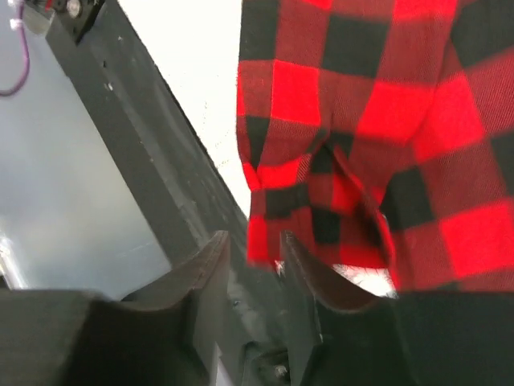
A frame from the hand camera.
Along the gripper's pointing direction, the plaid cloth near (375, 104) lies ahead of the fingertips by 92 mm.
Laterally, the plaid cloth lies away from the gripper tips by 76 mm right.
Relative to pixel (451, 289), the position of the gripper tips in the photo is higher.
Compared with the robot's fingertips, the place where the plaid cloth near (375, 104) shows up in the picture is higher.
